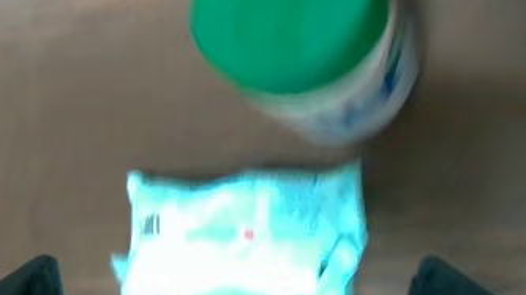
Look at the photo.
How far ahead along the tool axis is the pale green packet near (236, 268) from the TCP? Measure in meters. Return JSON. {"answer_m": 0.091}
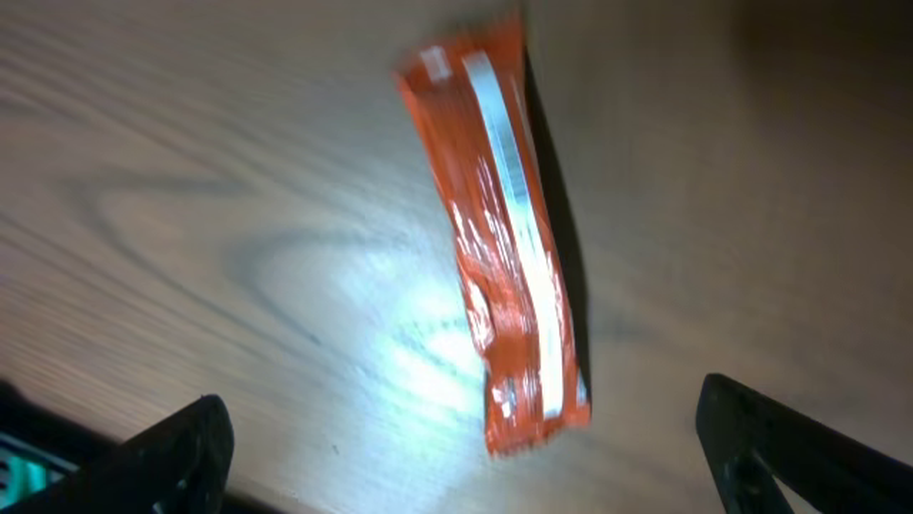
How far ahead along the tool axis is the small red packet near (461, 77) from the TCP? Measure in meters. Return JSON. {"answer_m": 0.108}
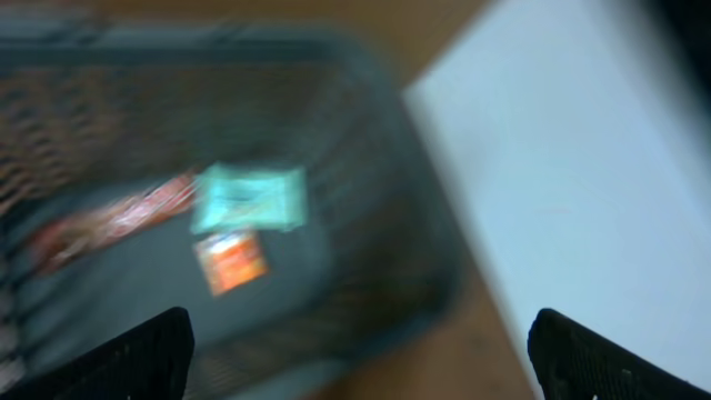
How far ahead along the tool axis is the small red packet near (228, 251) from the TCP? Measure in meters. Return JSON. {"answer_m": 0.333}
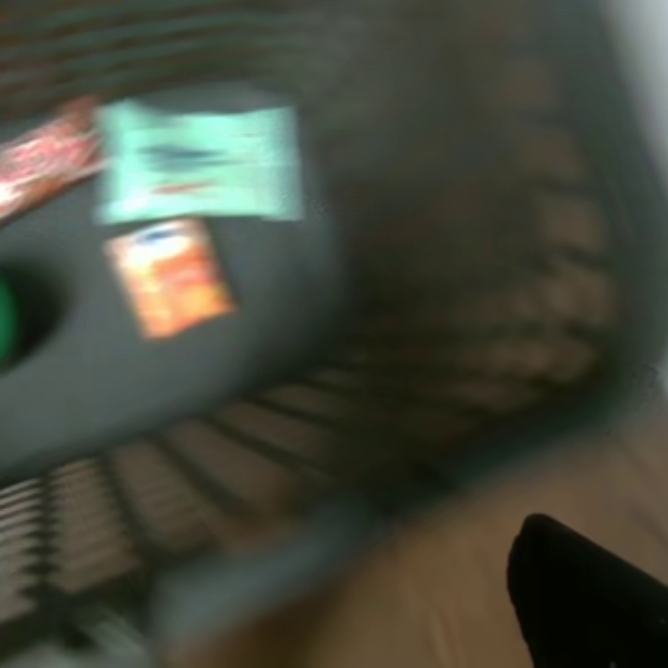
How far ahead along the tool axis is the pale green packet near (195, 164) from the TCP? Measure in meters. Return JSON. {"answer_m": 0.381}
